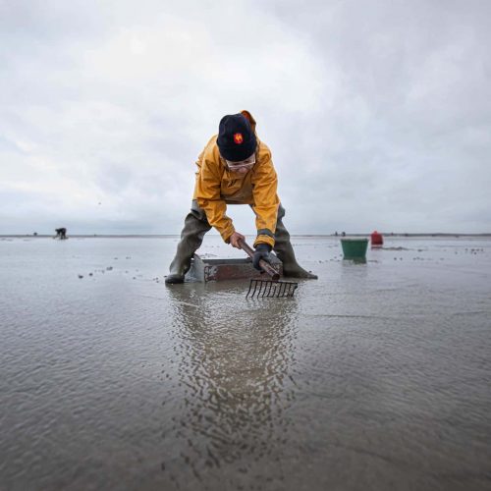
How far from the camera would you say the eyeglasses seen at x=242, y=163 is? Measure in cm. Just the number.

209.8

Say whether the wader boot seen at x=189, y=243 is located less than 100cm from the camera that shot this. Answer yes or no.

no

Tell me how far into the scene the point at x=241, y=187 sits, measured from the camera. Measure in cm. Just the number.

236.4

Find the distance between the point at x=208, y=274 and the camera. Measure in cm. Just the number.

275.7

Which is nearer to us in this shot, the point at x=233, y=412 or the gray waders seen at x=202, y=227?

point at x=233, y=412

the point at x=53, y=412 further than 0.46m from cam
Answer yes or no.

yes

